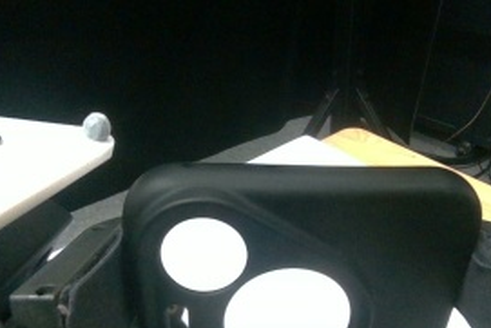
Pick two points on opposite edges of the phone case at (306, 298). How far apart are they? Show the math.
Real span ≈ 7.4 cm
Edge pixels: (133, 298), (455, 298)
Apparent span = 455 - 133 = 322 px
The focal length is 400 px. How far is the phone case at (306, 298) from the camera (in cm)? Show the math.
Distance = focal length * real span / apparent span = 400 * 7.4 / 322 = 9.2 cm
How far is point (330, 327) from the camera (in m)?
0.092
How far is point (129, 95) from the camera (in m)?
1.124
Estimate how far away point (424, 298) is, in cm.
9.0
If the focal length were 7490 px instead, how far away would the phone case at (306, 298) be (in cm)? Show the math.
Distance = focal length * real span / apparent span = 7490 * 7.4 / 322 = 172.1 cm
